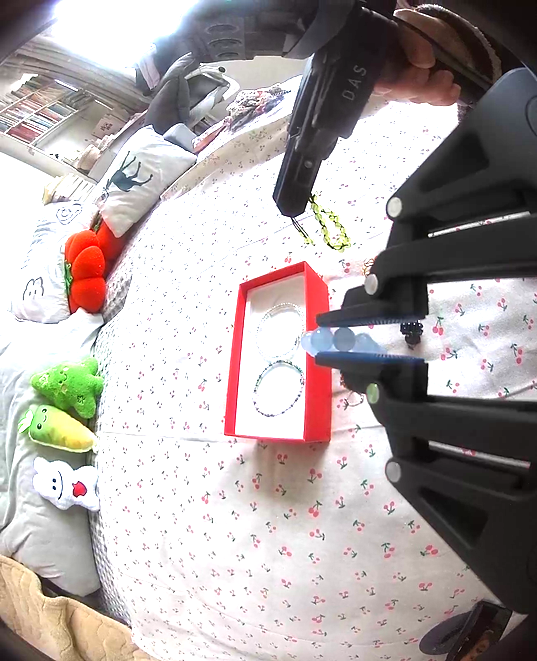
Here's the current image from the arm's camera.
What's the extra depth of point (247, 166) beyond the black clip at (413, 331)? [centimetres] Roughly 28.6 centimeters
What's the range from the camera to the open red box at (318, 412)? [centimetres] Roughly 21.8 centimeters
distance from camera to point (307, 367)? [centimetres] Roughly 21.2 centimeters
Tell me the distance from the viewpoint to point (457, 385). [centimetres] Roughly 16.9 centimeters
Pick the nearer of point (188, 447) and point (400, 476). Point (400, 476)
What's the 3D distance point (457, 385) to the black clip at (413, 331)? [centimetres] Roughly 6.5 centimeters
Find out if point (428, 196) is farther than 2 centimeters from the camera Yes
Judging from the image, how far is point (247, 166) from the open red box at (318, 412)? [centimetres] Roughly 54.4 centimeters
